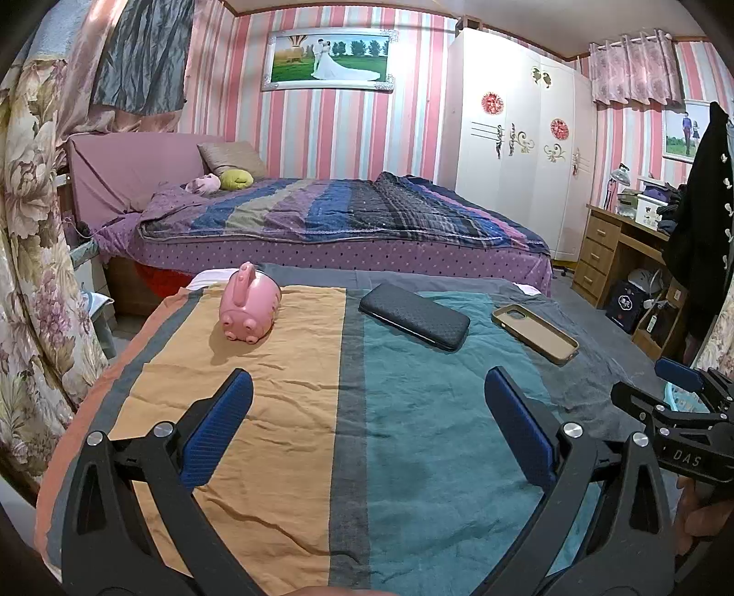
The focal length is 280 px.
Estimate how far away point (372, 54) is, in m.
2.09
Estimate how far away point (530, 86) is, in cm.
171.8
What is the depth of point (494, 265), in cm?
95.8
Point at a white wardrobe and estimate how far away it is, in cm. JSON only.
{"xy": [518, 139], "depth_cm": 194.4}
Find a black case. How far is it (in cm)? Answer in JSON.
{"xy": [416, 315], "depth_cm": 39.0}
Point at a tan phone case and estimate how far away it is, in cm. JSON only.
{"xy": [516, 319], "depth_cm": 41.6}
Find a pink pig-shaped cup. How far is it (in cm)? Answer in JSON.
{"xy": [251, 299], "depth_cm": 31.2}
